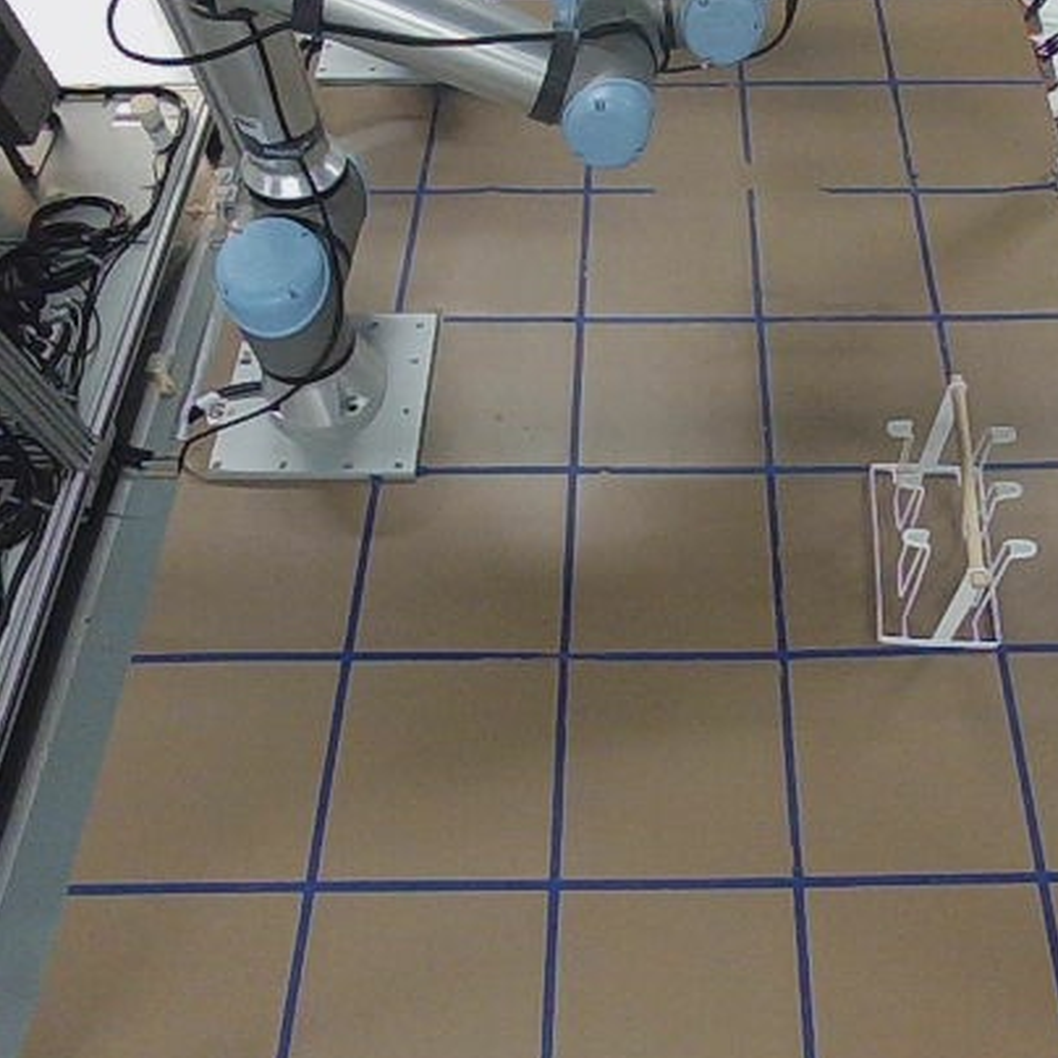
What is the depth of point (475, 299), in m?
1.31
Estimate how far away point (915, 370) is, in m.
1.25
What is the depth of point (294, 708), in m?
1.03
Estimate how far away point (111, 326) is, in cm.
215.5
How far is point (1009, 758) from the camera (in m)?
1.00
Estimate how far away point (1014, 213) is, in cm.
139.4
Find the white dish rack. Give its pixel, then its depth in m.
(944, 566), 1.107 m
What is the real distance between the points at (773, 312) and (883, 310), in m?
0.15
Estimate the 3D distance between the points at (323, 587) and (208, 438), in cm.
26.5
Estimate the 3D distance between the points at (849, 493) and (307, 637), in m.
0.64
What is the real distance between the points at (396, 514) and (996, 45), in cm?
122.6
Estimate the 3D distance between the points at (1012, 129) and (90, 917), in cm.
156.2
